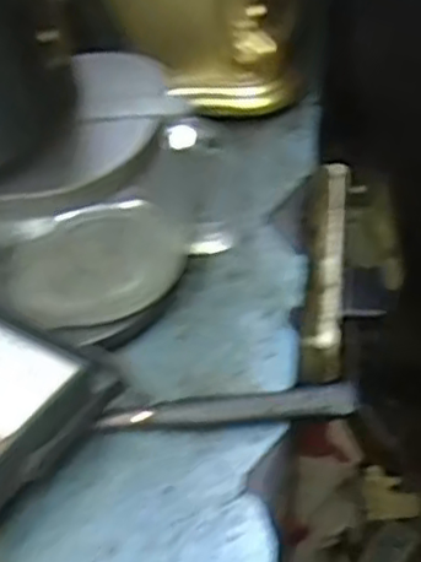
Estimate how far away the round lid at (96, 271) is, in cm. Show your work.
Opposite edges: (5, 294), (188, 242)
Real span: about 13.9 cm
Span in pixels = sqrt((188 - 5)^2 + (294 - 242)^2) = 190 px
Focal length: about 800 px
Distance from the camera = focal length * real span / span in pixels = 800 * 13.9 / 190 = 58.5 cm
